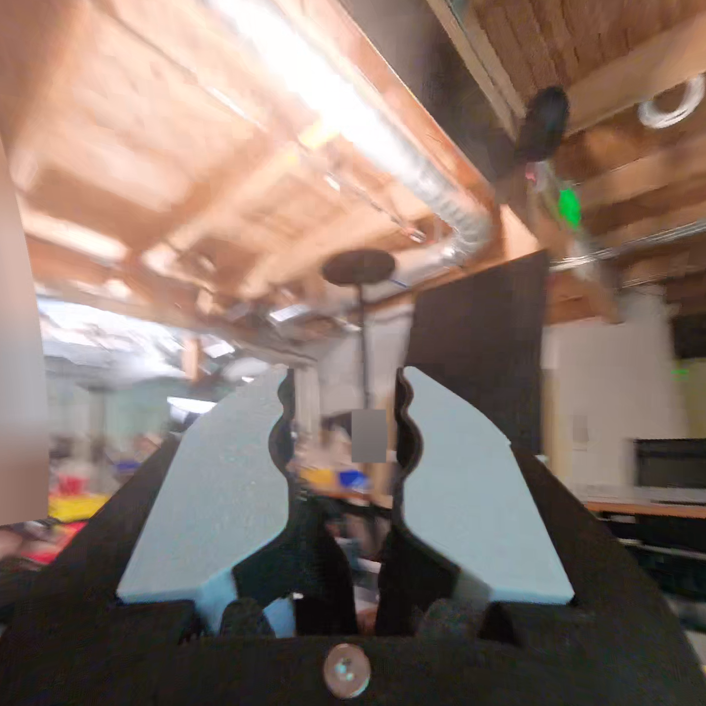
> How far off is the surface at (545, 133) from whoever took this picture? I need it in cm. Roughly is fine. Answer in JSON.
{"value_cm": 270}
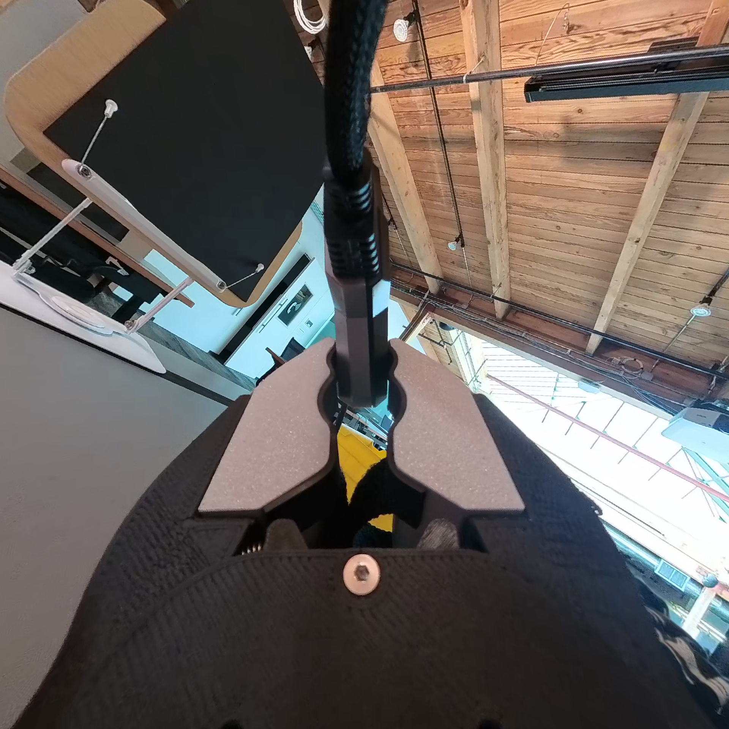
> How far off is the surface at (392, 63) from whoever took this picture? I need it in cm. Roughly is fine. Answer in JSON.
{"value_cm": 276}
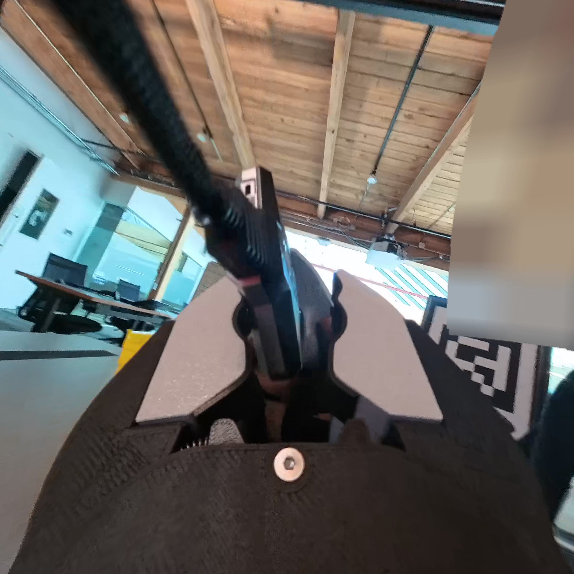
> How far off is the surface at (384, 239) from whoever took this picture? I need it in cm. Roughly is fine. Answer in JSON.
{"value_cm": 385}
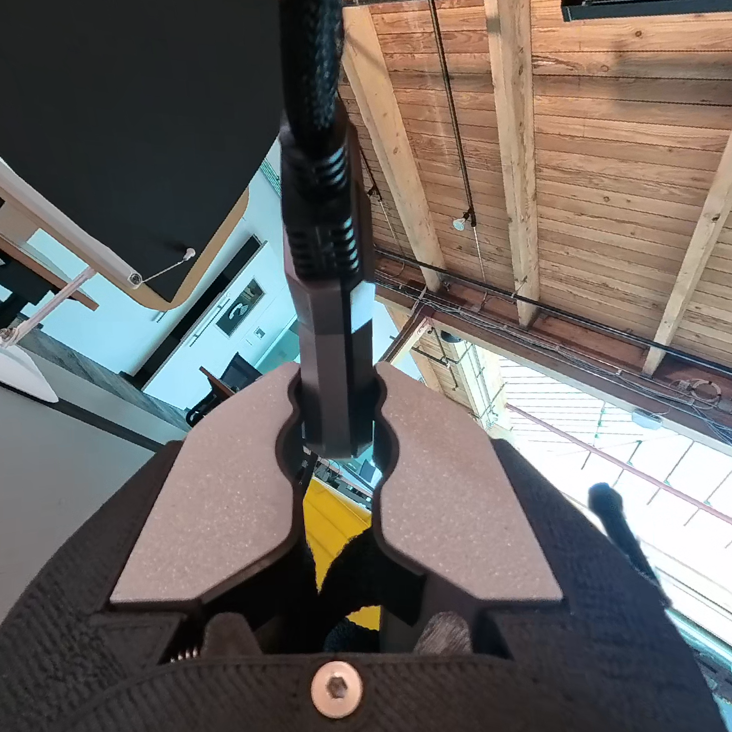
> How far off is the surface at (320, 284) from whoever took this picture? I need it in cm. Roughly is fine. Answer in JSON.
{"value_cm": 9}
